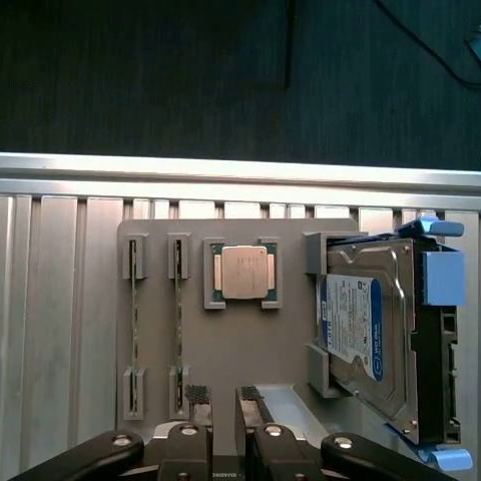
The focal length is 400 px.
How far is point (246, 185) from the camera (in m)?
0.351
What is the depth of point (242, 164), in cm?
35.1
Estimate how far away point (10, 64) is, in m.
1.191
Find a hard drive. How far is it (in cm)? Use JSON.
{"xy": [389, 341], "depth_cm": 21.2}
